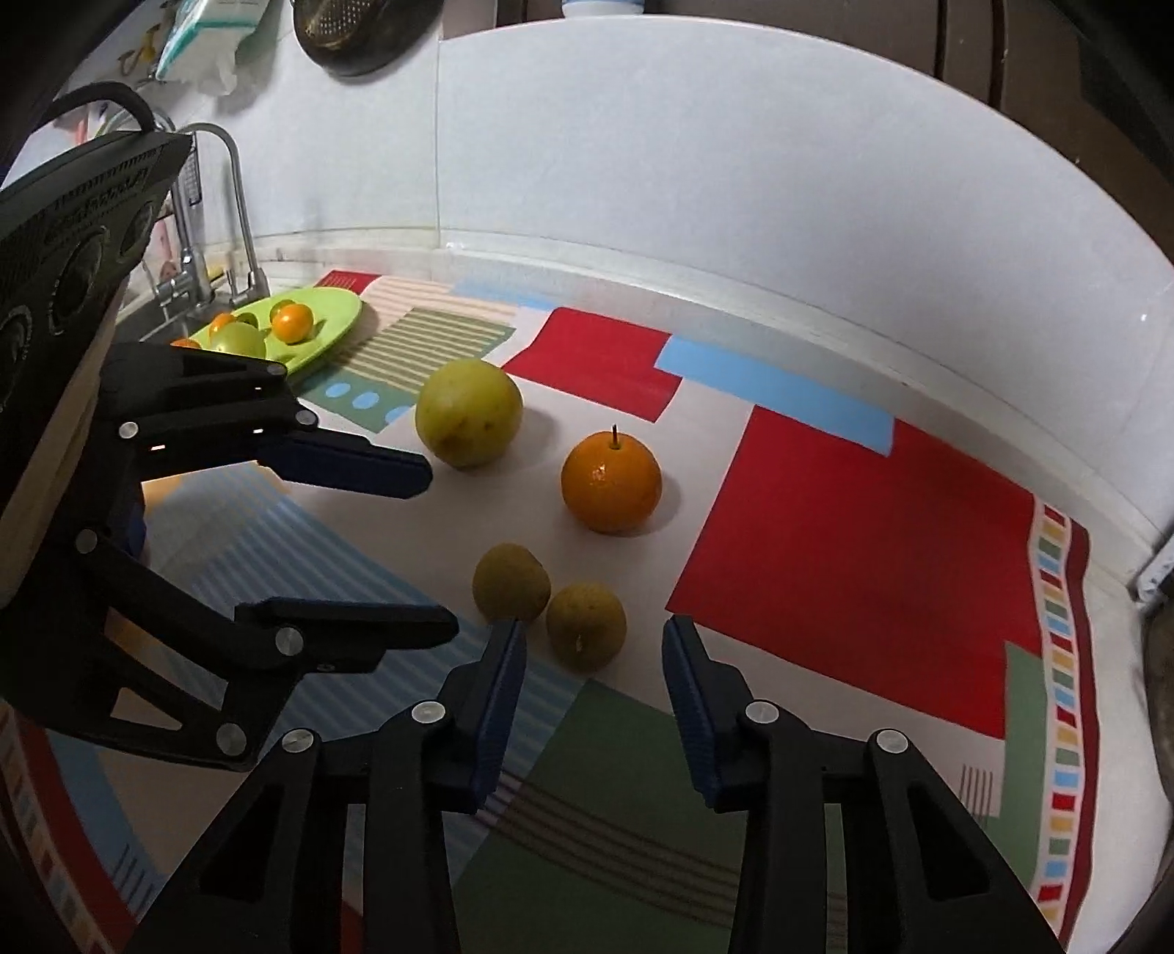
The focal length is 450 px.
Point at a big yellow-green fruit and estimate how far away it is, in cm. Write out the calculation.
Location: (470, 405)
Edge pixels: (439, 458), (496, 367)
Apparent size = sqrt((496 - 439)^2 + (458 - 367)^2) = 107 px
True size ≈ 4.7 cm
Depth = focal length * true size / apparent size = 450 * 4.7 / 107 = 19.8 cm
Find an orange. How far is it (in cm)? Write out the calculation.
Location: (613, 481)
Edge pixels: (576, 446), (647, 517)
Apparent size = sqrt((647 - 576)^2 + (517 - 446)^2) = 100 px
True size ≈ 4.0 cm
Depth = focal length * true size / apparent size = 450 * 4.0 / 100 = 18.0 cm
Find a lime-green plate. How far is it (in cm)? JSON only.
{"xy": [336, 310], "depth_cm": 31.0}
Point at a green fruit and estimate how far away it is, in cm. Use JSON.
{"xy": [511, 584], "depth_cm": 14.3}
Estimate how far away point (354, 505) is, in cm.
18.7
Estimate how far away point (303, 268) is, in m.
0.424
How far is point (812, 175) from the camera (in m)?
0.193
